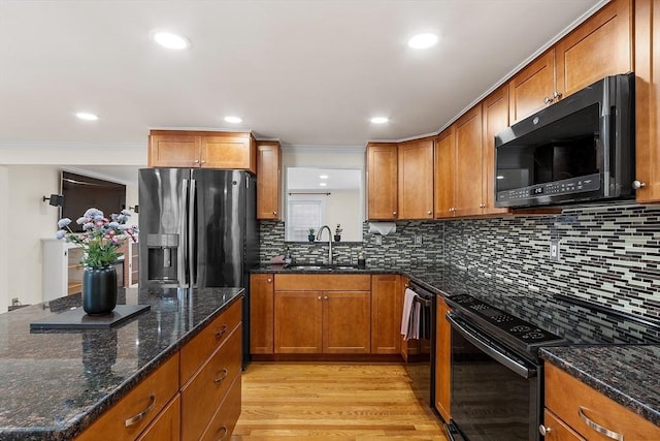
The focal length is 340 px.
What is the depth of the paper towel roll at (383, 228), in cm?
385.2
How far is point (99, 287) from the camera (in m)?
1.476
